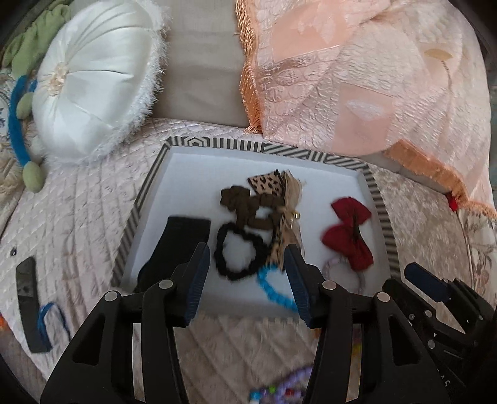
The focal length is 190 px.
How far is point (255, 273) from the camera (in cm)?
19.5
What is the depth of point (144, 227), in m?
0.216
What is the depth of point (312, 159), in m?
0.283
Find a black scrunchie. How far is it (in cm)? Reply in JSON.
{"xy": [261, 249], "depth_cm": 20.7}
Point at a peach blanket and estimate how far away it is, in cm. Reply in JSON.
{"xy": [349, 77], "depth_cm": 23.5}
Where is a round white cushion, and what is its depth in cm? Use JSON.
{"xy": [102, 110], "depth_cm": 21.3}
